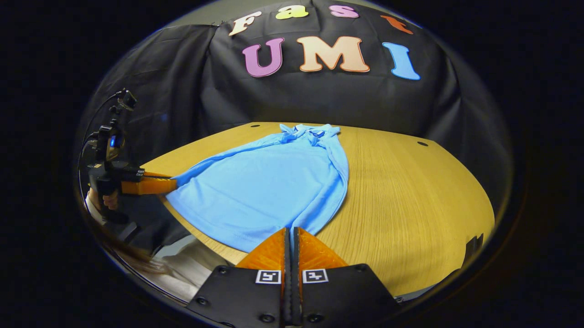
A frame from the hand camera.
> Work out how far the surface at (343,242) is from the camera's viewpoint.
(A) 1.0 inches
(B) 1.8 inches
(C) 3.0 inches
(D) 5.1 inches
D
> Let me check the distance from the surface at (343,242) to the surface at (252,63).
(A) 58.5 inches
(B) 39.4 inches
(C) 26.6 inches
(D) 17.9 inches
B
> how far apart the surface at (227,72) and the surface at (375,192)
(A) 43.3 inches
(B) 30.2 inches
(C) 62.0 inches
A
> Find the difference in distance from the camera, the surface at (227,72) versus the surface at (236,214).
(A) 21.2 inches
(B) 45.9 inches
A
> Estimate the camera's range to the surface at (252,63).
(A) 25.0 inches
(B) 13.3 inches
A
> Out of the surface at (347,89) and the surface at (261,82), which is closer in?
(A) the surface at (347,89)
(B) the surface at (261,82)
A
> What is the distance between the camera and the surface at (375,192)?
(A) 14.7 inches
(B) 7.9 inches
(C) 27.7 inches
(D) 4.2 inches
B
